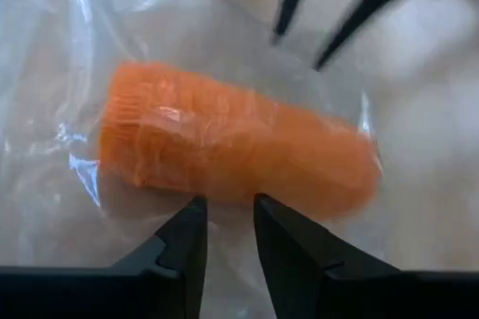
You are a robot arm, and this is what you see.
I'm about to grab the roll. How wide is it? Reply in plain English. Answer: For the roll, the width is 4.3 centimetres.
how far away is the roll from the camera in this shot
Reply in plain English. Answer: In camera coordinates, the roll has a depth of 10.2 centimetres.
